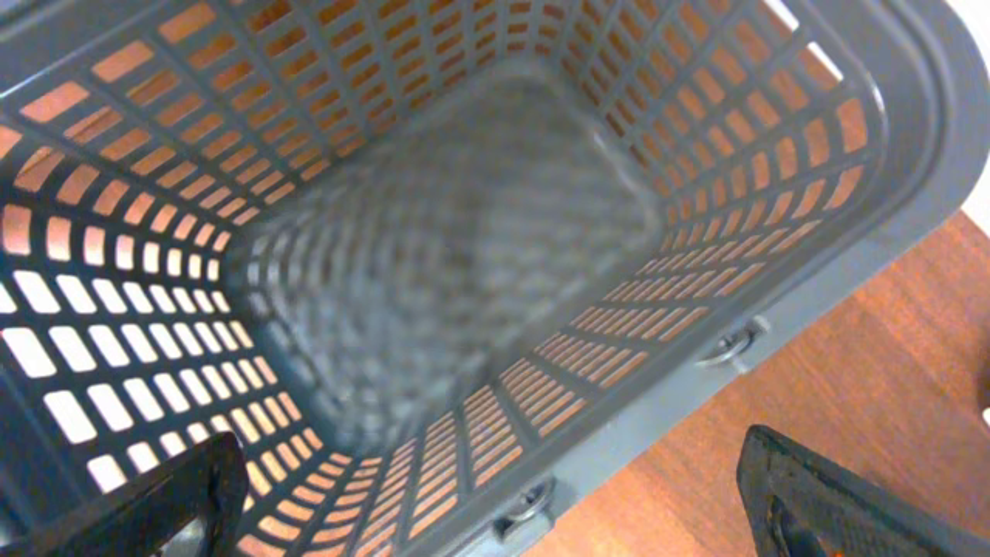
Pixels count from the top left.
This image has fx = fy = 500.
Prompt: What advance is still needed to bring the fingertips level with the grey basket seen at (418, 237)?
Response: 13.8 in

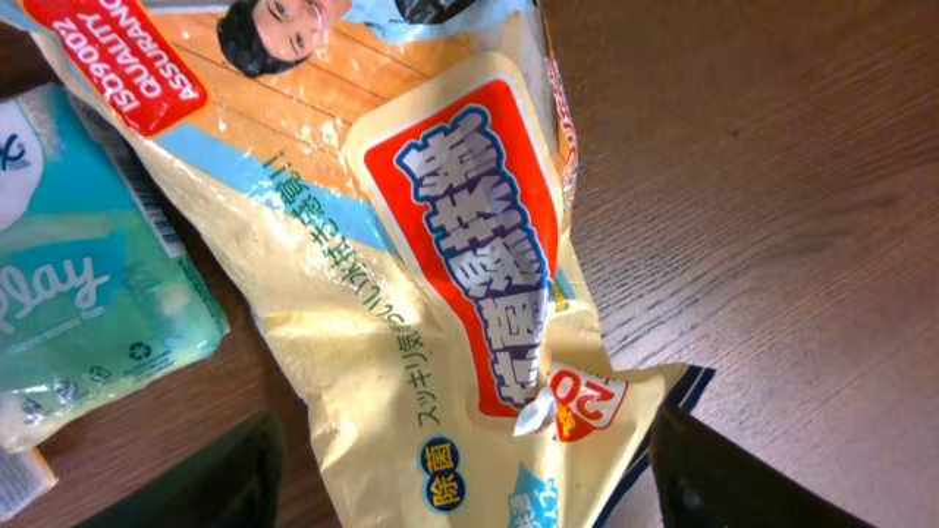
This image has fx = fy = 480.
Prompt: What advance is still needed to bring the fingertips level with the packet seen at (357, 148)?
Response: 1.8 in

